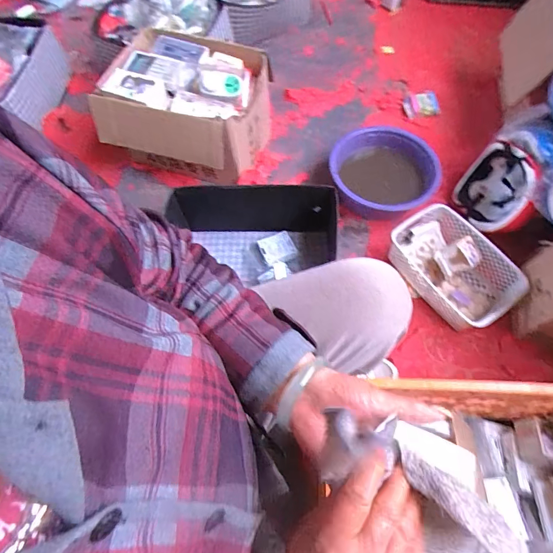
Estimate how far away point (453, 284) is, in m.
0.867
